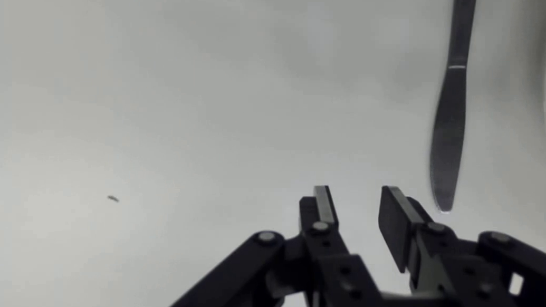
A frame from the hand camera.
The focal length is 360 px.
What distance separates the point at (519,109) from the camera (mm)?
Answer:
Estimated at 195 mm.
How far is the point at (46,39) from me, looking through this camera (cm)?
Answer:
Estimated at 21 cm.
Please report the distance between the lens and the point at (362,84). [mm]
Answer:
Its depth is about 201 mm.
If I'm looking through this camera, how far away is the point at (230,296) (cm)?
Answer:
Depth: 9 cm.
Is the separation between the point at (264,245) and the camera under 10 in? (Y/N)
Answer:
Y.
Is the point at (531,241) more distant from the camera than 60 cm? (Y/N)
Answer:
N.
